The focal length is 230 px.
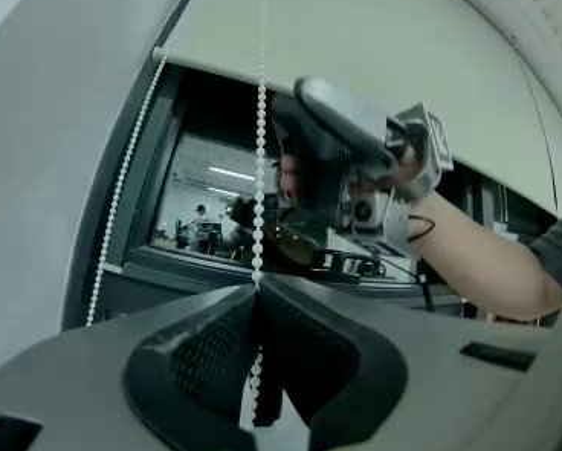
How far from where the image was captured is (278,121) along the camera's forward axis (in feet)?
0.589

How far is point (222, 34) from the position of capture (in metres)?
0.294

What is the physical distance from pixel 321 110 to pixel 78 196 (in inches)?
12.60

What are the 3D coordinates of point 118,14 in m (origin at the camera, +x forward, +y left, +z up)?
(0.164, 0.200, 0.254)

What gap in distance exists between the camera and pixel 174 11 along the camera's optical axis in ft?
0.952

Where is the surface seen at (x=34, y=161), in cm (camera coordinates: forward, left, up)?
(14.5, 23.9, 4.8)

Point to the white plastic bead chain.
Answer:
(260, 164)

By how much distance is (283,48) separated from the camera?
1.078 ft

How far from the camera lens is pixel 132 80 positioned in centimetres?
26.9

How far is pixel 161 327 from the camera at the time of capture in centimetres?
6.6

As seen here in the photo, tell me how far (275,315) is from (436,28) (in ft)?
2.956

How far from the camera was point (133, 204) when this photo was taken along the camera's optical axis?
32.4cm

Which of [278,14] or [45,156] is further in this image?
[278,14]

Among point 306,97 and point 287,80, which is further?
point 287,80

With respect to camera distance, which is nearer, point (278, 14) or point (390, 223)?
point (390, 223)

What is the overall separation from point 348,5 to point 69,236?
72.6 centimetres

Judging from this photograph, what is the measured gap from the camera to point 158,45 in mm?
285

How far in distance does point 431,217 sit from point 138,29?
46.0cm
